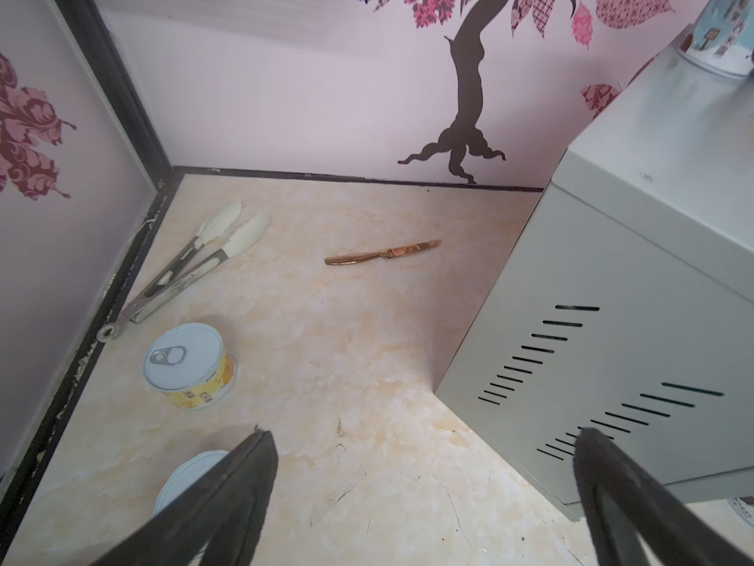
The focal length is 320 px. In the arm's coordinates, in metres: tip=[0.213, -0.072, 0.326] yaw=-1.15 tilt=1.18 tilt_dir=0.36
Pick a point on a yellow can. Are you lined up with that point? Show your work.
Yellow can: at (189, 364)
Going straight down, the gripper lands at: (376, 529)
Error right in the picture ~ -0.215 m
Error up in the picture ~ 0.129 m
Picture right, in the arm's axes = (cos(yaw), sin(yaw)) = (cos(-1.15), sin(-1.15)) = (0.408, -0.913)
Picture up, in the arm's axes = (-sin(yaw), cos(yaw)) = (0.913, 0.408)
Move = error right * picture right + error up * picture up = -0.215 * (0.408, -0.913) + 0.129 * (0.913, 0.408) = (0.030, 0.249) m
Target = tip + move = (0.213, -0.072) + (0.030, 0.249) = (0.243, 0.177) m
Length of the move = sqrt(0.030**2 + 0.249**2) = 0.251 m
Lined up (within 0.02 m)? 0.251 >= 0.02, so no
